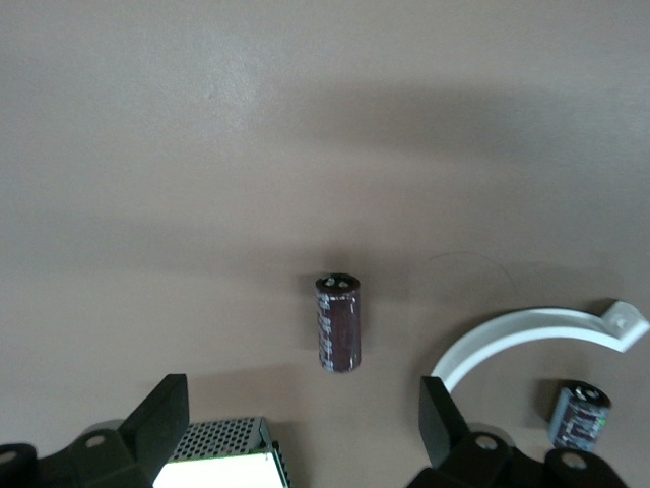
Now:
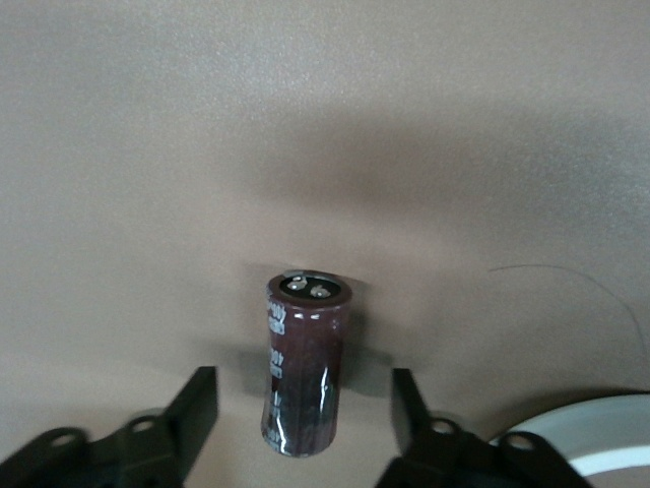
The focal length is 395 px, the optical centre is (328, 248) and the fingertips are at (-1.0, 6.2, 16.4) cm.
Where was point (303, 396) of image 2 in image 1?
[343, 341]
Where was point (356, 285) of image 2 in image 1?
[361, 277]
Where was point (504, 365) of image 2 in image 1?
[444, 308]
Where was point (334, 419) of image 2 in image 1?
[359, 350]
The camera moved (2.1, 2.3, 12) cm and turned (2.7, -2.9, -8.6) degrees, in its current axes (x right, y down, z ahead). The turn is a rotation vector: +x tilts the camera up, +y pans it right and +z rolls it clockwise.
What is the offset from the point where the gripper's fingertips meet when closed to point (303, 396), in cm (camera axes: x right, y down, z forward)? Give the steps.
Match in image 1: (343, 341)
Lens distortion: small
Corrected for the turn = (343, 341) rotated by (-2.7, 2.9, 8.6) degrees = (348, 364)
Shift in x = 348 - 303 = 45 px
Pixels from centre = 348 - 328 = 20 px
Depth = (focal length * move right - pixels from centre * move ahead) / shift = (395 * 2.1 - 20 * 12) / 45 = (829.5 - 240) / 45 = 589.5 / 45 = 13.1 cm
Right of the camera = (x - centre x) * depth / focal length = (303 - 328) * 13.1 / 395 = -0.8 cm
Down from the camera = (y - centre y) * depth / focal length = (396 - 248) * 13.1 / 395 = 4.9 cm
Offset = (right, down, depth) - fingertips = (-0.8, 4.9, 13.1) - (-1.0, 6.2, 16.4) = (0.2, -1.3, -3.3) cm
Between the fingers? maybe
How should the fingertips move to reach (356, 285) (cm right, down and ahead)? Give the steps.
Match in image 1: (361, 277)
Lens distortion: small
Corrected for the turn = (361, 277) rotated by (-2.7, 2.9, 8.6) degrees = (375, 302)
Shift in x = 375 - 356 = 19 px
Pixels from centre = 375 - 328 = 47 px
Depth = (focal length * move right - pixels from centre * move ahead) / shift = (395 * 2.1 - 47 * 12) / 19 = (829.5 - 564) / 19 = 265.5 / 19 = 14.0 cm
Right of the camera = (x - centre x) * depth / focal length = (356 - 328) * 14.0 / 395 = 1.0 cm
Down from the camera = (y - centre y) * depth / focal length = (285 - 248) * 14.0 / 395 = 1.3 cm
Offset = (right, down, depth) - fingertips = (1.0, 1.3, 14.0) - (-1.0, 6.2, 16.4) = (2.0, -4.9, -2.4) cm
Between the fingers? no
